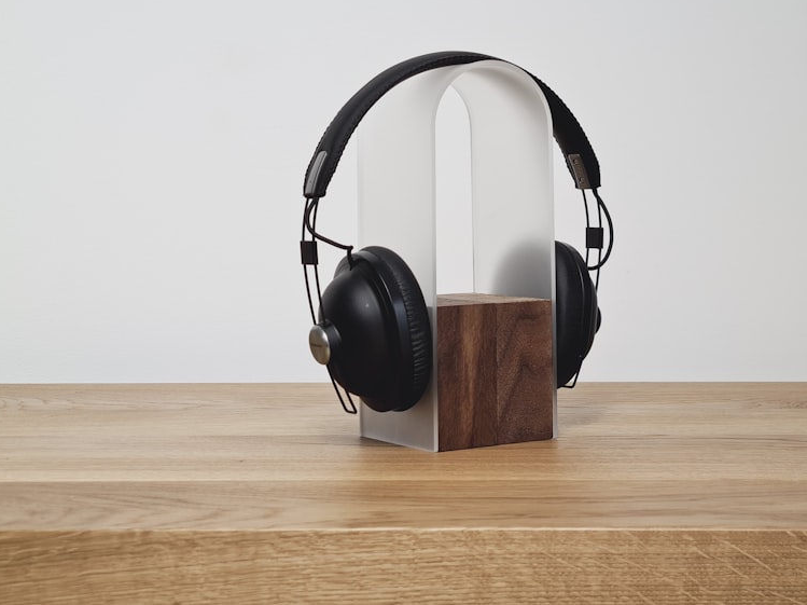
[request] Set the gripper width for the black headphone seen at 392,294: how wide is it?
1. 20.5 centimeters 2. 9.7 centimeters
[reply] 1
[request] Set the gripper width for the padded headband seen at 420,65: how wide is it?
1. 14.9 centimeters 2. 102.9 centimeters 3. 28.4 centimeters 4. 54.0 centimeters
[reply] 1
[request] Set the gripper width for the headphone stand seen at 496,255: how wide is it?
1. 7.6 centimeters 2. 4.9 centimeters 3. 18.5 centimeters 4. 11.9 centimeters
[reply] 4
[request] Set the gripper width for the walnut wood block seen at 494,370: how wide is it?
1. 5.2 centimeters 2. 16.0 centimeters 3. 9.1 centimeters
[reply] 3
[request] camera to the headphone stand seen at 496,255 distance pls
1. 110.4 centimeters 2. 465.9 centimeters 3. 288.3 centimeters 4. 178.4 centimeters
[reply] 1
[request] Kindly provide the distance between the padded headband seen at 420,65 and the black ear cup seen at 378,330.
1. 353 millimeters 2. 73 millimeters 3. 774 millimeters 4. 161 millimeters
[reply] 4
